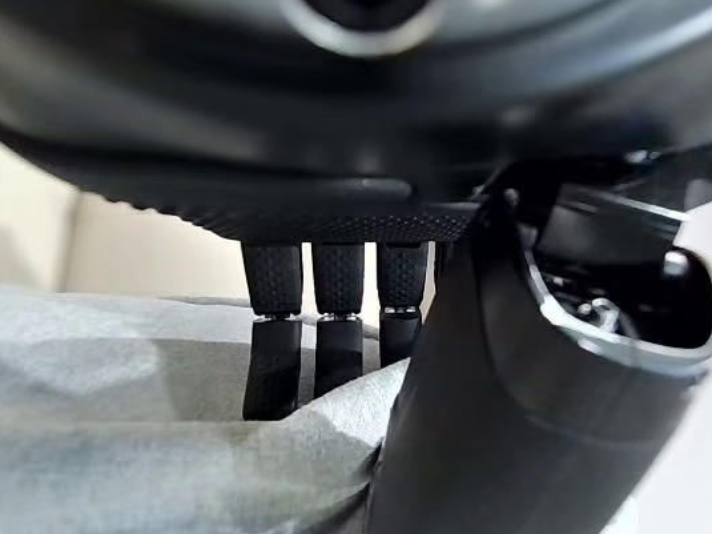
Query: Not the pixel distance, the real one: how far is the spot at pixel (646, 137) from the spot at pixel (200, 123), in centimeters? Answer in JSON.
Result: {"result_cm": 6.5}
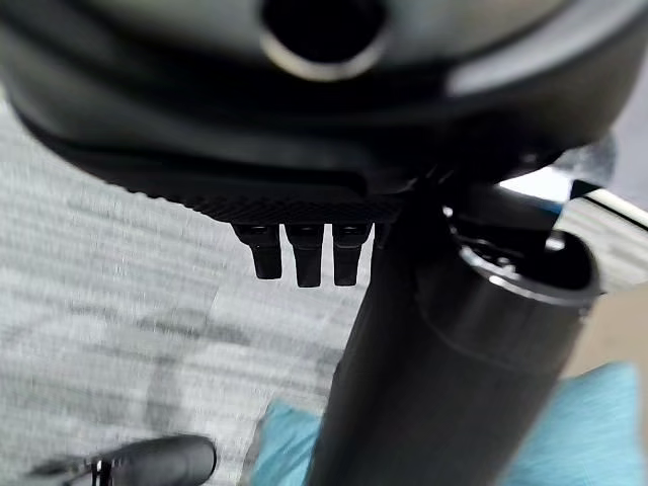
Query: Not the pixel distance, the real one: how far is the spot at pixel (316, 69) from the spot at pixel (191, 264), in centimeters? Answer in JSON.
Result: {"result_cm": 57.4}
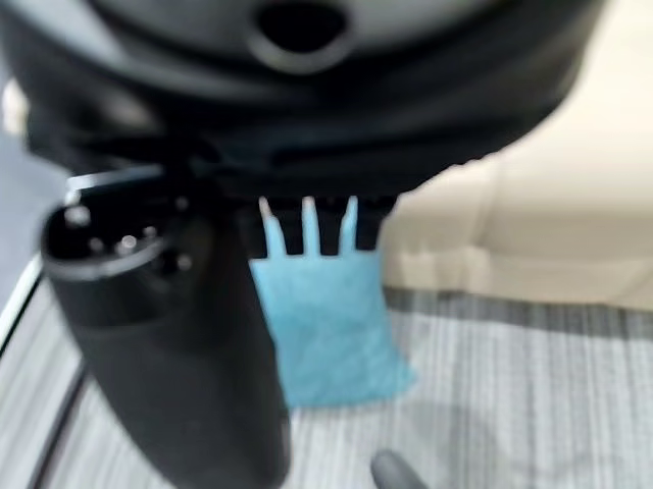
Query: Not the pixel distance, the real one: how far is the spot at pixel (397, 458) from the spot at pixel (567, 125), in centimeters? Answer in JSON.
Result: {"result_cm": 54.4}
